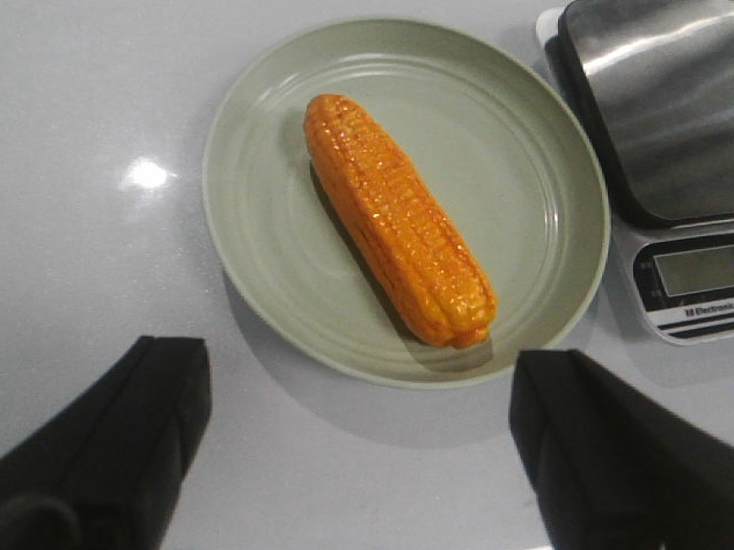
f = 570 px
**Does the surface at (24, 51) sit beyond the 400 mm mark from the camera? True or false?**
False.

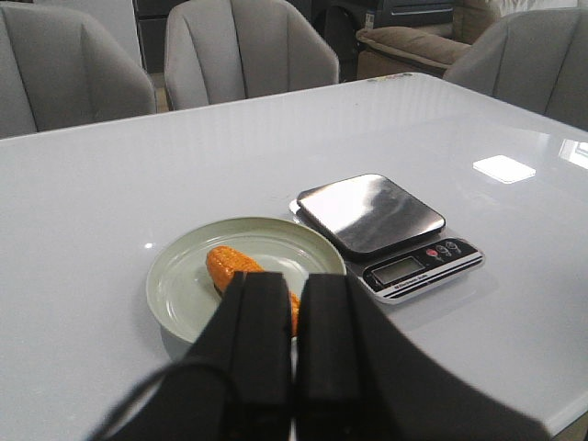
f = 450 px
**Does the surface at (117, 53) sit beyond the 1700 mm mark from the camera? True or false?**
False.

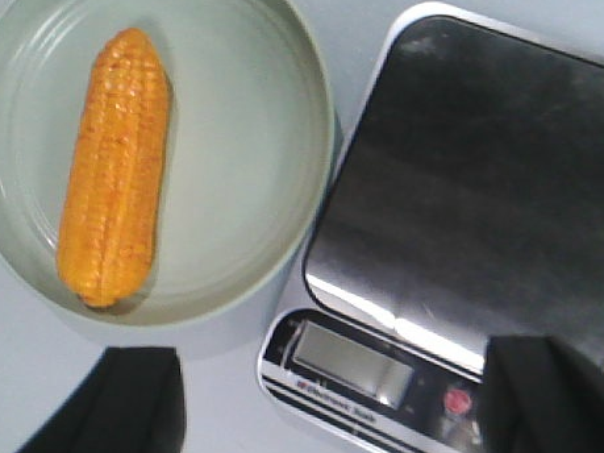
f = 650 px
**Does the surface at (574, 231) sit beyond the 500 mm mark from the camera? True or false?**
False.

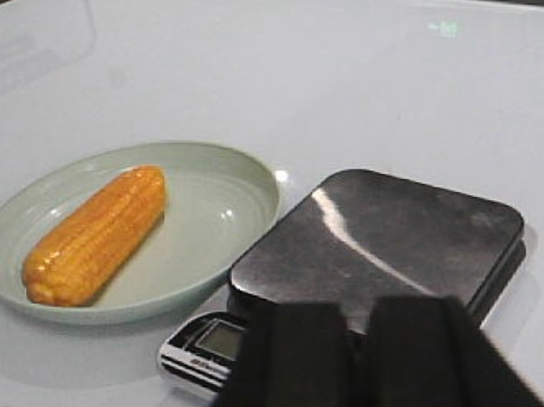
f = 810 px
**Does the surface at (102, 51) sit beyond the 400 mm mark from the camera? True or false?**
True.

